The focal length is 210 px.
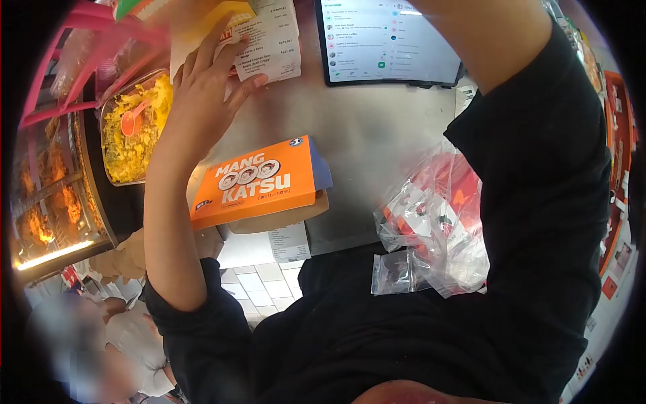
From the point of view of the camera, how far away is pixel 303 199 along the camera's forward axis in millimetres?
219

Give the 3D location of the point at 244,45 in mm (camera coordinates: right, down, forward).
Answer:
(-93, -169, 170)

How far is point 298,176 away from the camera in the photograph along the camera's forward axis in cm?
23.7

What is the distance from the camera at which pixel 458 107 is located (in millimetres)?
412

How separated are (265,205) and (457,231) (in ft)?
0.932

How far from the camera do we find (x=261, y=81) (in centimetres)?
18.8

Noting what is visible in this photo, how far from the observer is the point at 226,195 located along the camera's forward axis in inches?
9.43

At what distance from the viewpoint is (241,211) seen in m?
0.222

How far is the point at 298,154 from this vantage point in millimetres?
261

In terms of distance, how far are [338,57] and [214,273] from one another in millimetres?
388

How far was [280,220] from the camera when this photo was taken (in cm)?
34.9

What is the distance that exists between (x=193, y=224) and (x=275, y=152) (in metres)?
0.151

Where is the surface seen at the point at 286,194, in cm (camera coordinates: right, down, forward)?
(-4.5, -0.4, 22.3)

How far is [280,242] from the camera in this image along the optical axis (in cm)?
40.9

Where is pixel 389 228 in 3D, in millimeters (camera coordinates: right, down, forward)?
(98, 49, 322)

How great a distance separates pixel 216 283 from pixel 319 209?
0.688ft
